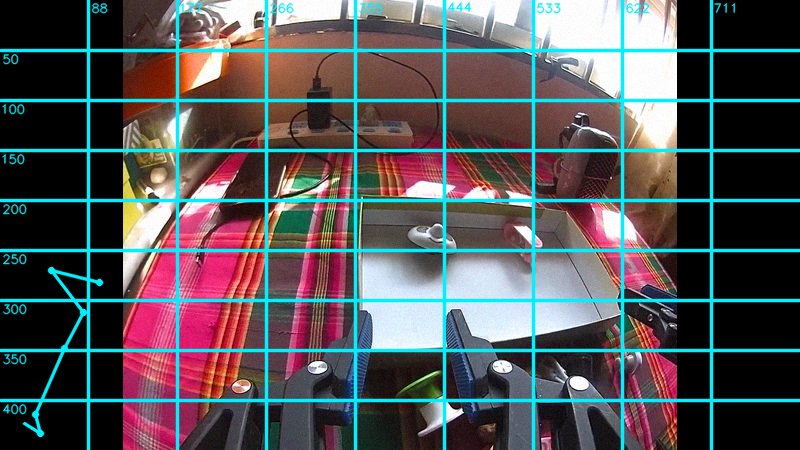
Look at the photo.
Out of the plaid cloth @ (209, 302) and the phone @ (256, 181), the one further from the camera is the phone.
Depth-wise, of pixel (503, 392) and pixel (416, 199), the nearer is pixel (503, 392).
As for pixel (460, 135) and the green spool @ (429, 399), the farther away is pixel (460, 135).
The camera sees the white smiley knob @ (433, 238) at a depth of 8.7 inches.
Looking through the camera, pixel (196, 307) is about 6.4 inches away.
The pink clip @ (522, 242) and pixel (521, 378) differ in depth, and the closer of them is pixel (521, 378).
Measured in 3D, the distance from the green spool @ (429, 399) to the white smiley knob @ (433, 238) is 5.2 inches.
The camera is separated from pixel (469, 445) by 4.5 inches.
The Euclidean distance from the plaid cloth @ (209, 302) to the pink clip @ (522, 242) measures 11.8 inches.
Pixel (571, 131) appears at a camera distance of 12.7 inches.
